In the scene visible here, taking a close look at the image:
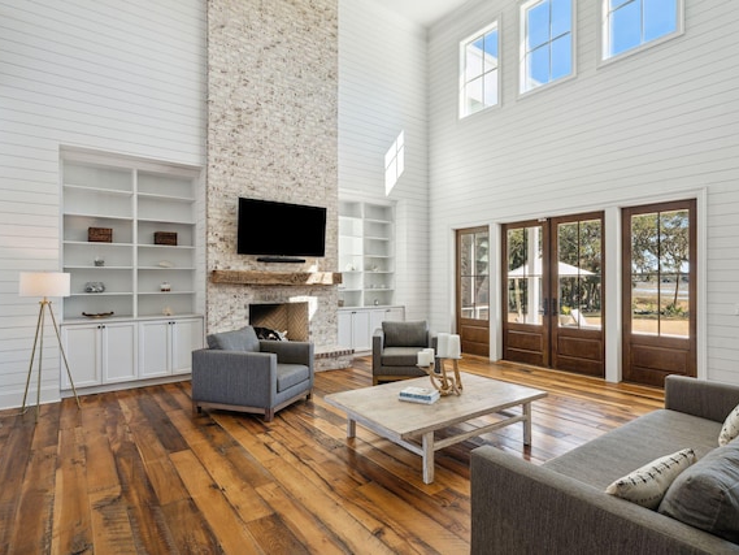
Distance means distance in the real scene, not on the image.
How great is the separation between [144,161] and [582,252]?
5963 mm

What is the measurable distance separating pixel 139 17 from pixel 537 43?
5.47 m

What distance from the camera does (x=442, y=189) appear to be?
788cm

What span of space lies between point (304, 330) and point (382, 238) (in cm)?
246

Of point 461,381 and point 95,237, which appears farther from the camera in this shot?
point 95,237

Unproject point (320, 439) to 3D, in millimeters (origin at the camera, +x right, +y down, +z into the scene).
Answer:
(-400, 1337, 3520)

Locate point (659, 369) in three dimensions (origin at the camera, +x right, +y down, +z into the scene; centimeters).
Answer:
(354, 113, 503)

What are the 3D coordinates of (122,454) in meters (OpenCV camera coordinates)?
(-1.88, 1.35, 3.34)

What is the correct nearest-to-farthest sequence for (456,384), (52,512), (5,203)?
(52,512) → (456,384) → (5,203)

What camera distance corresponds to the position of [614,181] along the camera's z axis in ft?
17.6

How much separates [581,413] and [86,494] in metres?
4.09

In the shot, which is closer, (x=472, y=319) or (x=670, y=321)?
(x=670, y=321)

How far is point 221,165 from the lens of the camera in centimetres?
582

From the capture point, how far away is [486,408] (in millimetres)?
3098

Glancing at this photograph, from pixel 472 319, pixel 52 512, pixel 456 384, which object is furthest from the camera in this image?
pixel 472 319

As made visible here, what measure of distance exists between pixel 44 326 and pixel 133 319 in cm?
83

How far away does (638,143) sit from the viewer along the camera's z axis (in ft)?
16.8

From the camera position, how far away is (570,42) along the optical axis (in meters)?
5.86

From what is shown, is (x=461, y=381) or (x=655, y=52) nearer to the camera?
(x=461, y=381)

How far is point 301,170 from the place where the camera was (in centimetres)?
653

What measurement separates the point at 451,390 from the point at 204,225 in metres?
4.05

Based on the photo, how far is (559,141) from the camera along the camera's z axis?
19.6ft

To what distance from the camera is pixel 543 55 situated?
247 inches
